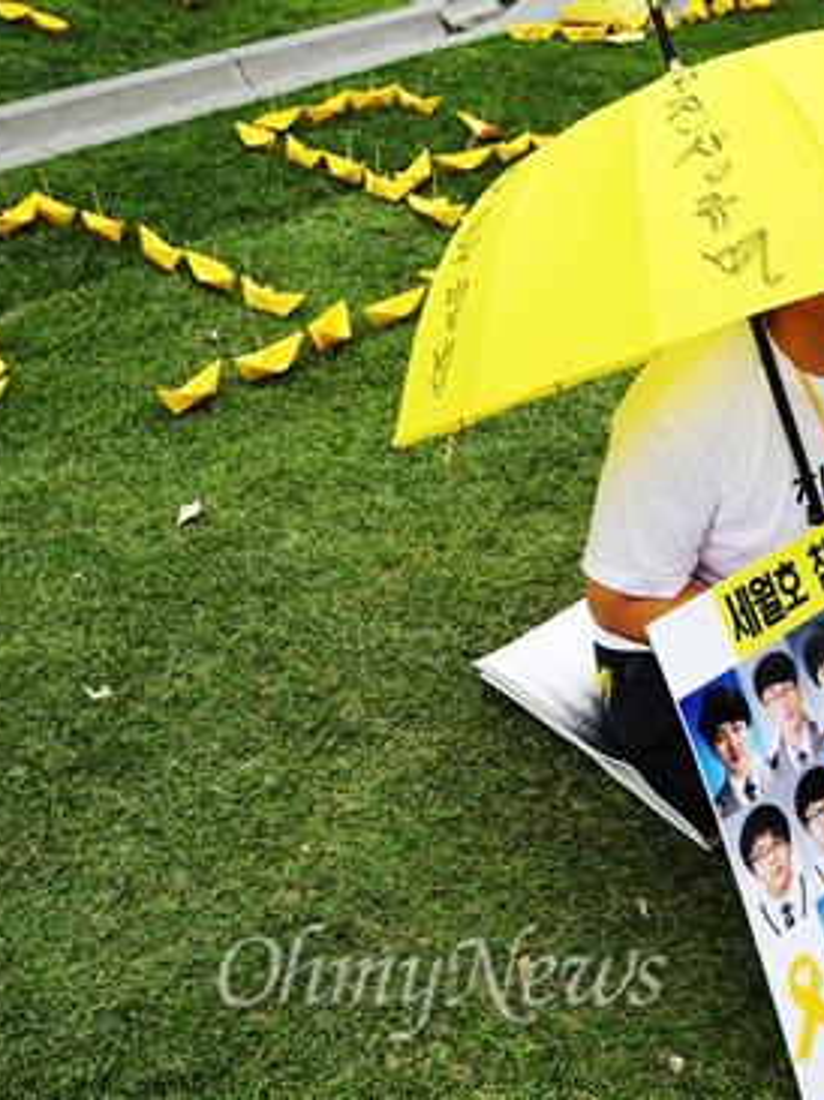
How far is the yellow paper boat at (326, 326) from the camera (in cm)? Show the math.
Endpoints: (308, 334), (350, 313)
True size ≈ 15.6 cm
Size in the image = √((350 - 308)² + (334 - 313)²) = 47 px
Focal length ≈ 1260 px
Distance = focal length · true size / size in the image = 1260 · 15.6 / 47 = 418.2 cm
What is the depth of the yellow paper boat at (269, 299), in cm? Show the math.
Endpoints: (239, 280), (305, 300)
True size ≈ 23.7 cm
Size in the image = √((305 - 239)² + (300 - 280)²) = 69 px
Distance = focal length · true size / size in the image = 1260 · 23.7 / 69 = 432.8 cm
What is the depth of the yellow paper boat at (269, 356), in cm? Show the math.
Endpoints: (235, 367), (304, 338)
True size ≈ 24.2 cm
Size in the image = √((304 - 235)² + (367 - 338)²) = 75 px
Distance = focal length · true size / size in the image = 1260 · 24.2 / 75 = 406.6 cm
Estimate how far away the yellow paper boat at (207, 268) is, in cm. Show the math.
Endpoints: (184, 258), (236, 278)
True size ≈ 19.9 cm
Size in the image = √((236 - 184)² + (278 - 258)²) = 56 px
Distance = focal length · true size / size in the image = 1260 · 19.9 / 56 = 447.8 cm
